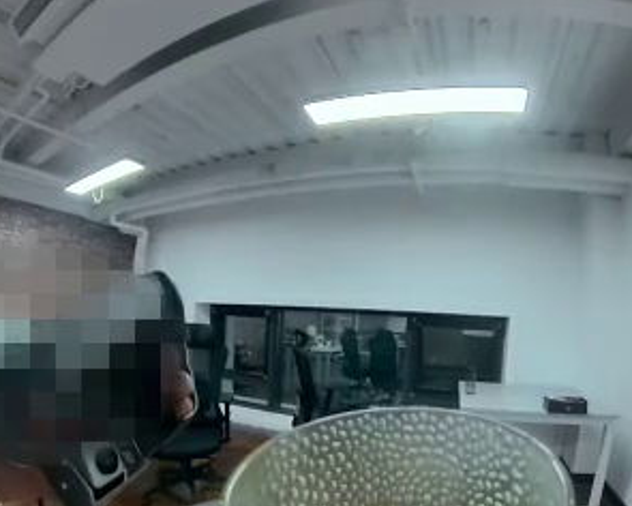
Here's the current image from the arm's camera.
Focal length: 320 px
Query: Can you tell how far pixel 262,112 is from the camera? A rough figure will do.
Result: 2.9 m
Query: how far pixel 553,333 from pixel 408,144
A rough figure will do.
Result: 2.0 m
Query: Can you tell how far pixel 553,333 is from the camera? A rough figure will do.
Result: 2.2 m
Query: What is the depth value of pixel 163,249? A rough figure will do.
Result: 4.6 m
